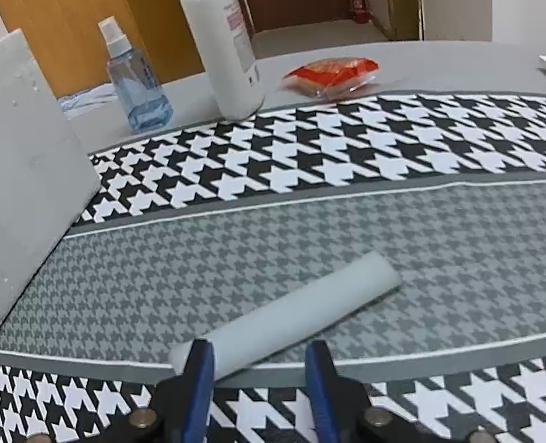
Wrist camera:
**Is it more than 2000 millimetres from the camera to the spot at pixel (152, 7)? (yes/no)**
No.

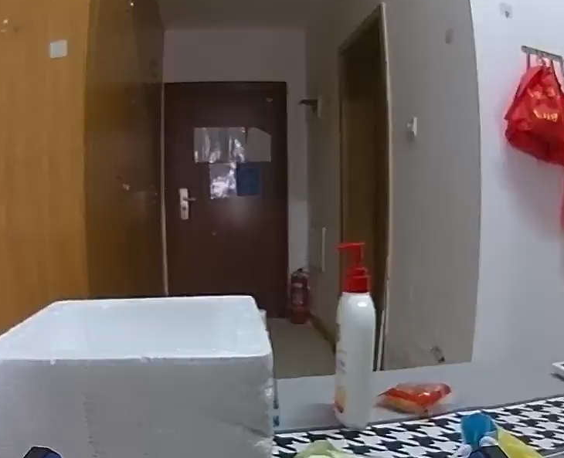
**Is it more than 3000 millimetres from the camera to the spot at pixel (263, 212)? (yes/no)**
Yes.

